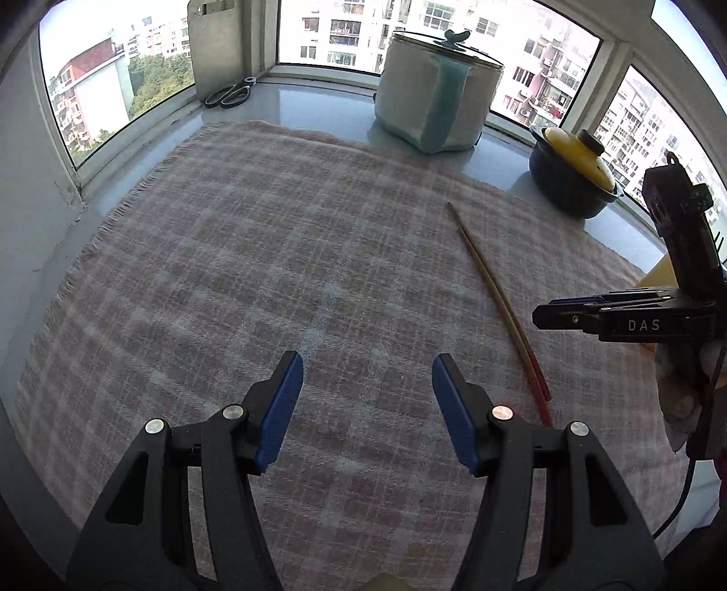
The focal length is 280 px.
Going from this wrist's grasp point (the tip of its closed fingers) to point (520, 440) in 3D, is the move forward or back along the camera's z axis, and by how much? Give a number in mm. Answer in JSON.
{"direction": "back", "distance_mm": 71}

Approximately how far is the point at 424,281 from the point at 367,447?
0.137 m

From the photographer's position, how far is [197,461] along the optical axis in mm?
61

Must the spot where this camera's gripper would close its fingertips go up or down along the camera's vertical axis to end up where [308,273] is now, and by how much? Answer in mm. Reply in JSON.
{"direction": "up", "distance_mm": 45}

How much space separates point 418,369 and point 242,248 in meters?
0.172

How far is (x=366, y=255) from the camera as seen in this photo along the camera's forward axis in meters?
0.235

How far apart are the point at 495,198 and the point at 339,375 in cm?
27.9

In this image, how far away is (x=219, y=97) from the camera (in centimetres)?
38.7

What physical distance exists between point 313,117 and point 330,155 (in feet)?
0.417

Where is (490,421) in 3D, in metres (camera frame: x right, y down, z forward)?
(0.036, 0.039, 0.069)

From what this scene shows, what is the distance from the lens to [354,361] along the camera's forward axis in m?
0.187

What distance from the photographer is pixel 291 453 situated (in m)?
0.149

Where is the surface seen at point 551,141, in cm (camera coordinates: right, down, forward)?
(27.2, -21.3, 30.1)

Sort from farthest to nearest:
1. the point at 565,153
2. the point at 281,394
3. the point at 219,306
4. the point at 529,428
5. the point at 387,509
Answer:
the point at 565,153
the point at 219,306
the point at 387,509
the point at 281,394
the point at 529,428

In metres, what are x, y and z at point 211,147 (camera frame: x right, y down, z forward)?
(-0.206, -0.188, 0.300)

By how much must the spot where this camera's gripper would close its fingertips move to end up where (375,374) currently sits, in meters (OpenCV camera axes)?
(0.007, 0.024, 0.054)

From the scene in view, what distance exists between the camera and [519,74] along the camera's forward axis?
0.356 m

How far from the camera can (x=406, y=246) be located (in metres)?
0.248

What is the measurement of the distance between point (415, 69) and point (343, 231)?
0.745 ft

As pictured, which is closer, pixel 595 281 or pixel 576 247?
pixel 595 281

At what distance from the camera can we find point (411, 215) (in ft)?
0.882

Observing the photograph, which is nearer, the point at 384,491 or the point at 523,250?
the point at 384,491

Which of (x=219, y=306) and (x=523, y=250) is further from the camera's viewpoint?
(x=523, y=250)

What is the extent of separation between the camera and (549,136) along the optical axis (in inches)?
12.10

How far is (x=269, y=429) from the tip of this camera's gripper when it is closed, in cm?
6.4

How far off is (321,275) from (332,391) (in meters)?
0.091

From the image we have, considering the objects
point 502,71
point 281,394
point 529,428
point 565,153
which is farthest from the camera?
point 565,153
